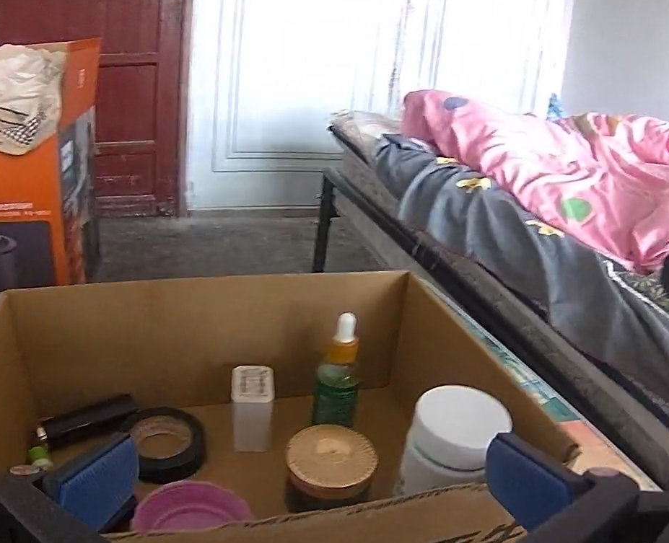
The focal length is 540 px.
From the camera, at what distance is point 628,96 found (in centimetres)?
248.2

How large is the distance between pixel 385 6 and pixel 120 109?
110.1 cm

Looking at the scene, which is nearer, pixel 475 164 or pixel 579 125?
pixel 475 164

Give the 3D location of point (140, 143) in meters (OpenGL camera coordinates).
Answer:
(-0.726, 0.493, -1.915)

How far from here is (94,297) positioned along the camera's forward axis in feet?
1.135

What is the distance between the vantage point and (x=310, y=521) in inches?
7.59

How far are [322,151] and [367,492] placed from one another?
6.403 feet

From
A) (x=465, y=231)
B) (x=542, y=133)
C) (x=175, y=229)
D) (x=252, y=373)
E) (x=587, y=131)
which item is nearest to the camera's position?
(x=252, y=373)

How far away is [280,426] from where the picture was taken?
399mm

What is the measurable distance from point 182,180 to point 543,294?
1.672m

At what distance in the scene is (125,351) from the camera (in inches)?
14.47

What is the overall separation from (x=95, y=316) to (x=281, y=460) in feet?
0.546

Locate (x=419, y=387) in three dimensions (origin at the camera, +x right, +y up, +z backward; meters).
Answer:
(0.066, -0.088, -0.405)

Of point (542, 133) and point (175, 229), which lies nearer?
point (542, 133)

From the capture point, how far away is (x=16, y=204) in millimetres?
1116

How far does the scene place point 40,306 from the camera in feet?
1.092

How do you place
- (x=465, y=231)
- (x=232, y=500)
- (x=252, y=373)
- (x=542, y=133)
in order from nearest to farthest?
1. (x=232, y=500)
2. (x=252, y=373)
3. (x=465, y=231)
4. (x=542, y=133)

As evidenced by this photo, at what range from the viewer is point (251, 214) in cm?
215.9

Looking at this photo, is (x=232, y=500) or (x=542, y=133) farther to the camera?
(x=542, y=133)

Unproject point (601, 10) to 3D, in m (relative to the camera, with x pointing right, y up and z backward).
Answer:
(1.517, 1.506, -2.542)

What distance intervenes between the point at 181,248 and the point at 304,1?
103.7 centimetres

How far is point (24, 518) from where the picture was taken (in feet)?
0.224

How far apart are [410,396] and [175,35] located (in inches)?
70.33
